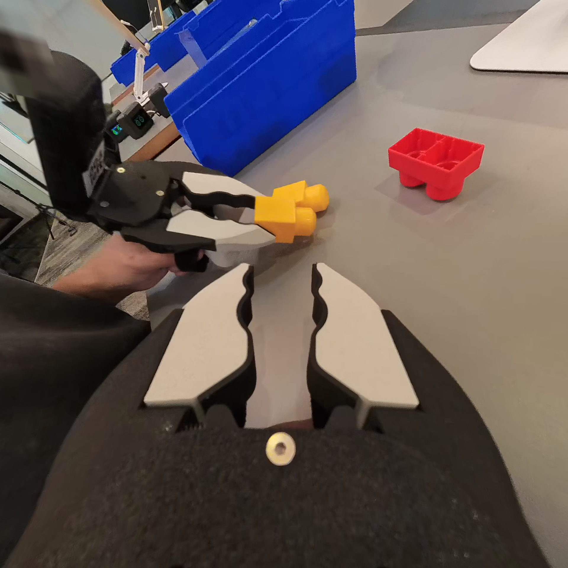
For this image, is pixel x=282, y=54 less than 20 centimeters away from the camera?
No

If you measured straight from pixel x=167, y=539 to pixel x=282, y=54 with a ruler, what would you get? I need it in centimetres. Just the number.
43.7

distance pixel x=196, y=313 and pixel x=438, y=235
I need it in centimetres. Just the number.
19.8

